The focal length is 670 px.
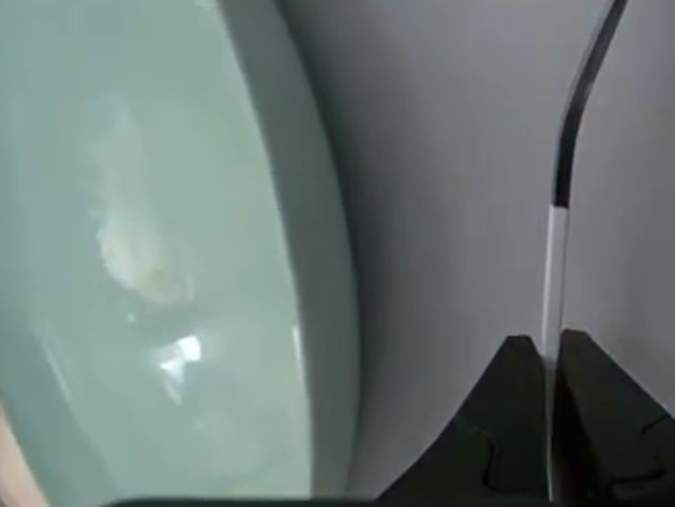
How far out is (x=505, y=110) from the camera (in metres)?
0.119

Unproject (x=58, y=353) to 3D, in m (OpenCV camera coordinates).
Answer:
(-0.113, 0.042, 0.303)

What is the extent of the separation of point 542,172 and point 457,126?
0.021 metres

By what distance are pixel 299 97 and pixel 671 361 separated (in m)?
0.089

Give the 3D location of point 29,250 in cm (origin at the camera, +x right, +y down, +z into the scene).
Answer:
(-12.4, -0.1, 30.2)

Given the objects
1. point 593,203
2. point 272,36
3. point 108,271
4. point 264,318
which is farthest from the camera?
point 108,271

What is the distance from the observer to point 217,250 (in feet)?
0.669

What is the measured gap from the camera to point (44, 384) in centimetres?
30.9

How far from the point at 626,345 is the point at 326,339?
63 millimetres

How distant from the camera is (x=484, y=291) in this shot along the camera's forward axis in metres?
0.133

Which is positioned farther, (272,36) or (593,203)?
(272,36)

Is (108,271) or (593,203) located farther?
(108,271)

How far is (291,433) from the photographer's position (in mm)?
194

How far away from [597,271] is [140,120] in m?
0.157

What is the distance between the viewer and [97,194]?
0.832ft

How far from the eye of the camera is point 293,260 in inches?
5.37

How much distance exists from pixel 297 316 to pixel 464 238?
38 mm

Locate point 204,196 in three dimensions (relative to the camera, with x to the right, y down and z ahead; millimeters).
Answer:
(-37, -16, 201)

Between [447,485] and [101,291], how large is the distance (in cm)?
23.2

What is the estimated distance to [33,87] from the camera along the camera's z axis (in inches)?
10.50

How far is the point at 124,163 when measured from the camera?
23.5 centimetres

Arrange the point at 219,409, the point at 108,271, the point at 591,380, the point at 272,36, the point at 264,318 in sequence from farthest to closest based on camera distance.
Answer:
the point at 108,271 > the point at 219,409 > the point at 264,318 > the point at 272,36 > the point at 591,380

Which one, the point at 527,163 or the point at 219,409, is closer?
the point at 527,163
